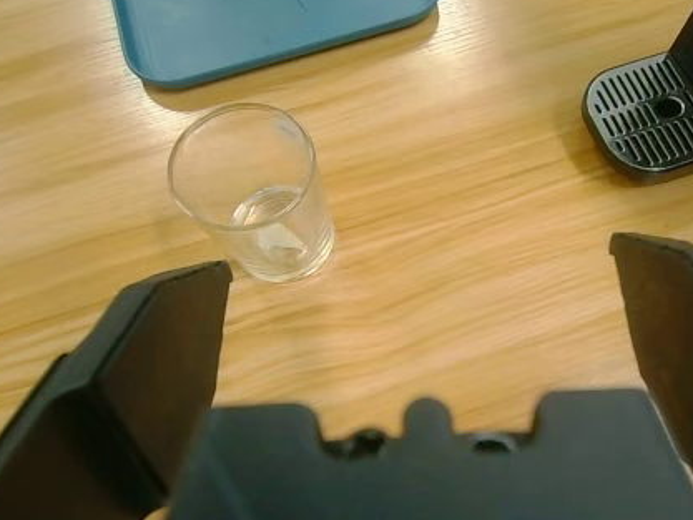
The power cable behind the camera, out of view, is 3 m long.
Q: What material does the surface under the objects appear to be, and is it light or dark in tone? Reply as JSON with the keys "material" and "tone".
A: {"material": "wood", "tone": "light"}
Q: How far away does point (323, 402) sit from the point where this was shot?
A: 0.287 m
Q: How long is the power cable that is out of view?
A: The power cable is 3 m long.
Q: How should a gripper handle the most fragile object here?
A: Grip the drinking glass gently by its sides and keep it upright so it doesn't crack or tip over.
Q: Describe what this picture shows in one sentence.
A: A dark gripper is held over a light wood-grain surface with a clear drinking glass, part of a blue tray and a black slotted drip tray at the right edge.
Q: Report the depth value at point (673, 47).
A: 0.315 m
